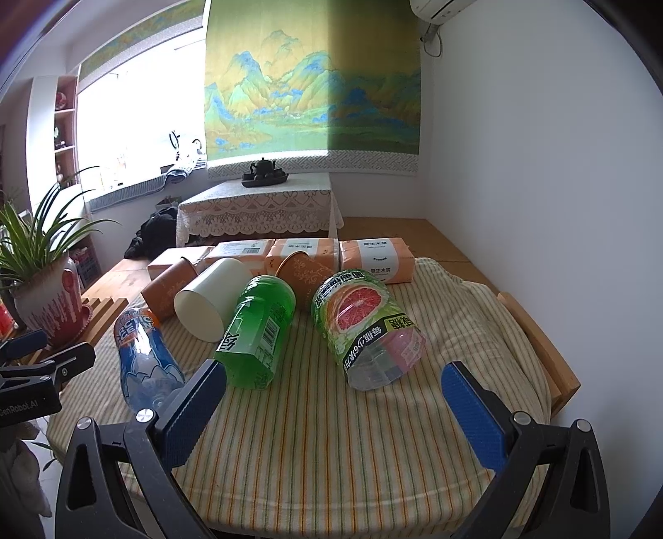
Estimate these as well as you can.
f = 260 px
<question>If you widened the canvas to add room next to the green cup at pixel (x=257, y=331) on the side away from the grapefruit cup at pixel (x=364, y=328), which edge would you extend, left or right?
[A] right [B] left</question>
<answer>B</answer>
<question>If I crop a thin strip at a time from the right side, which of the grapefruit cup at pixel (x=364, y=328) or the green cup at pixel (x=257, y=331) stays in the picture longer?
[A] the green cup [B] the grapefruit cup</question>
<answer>A</answer>
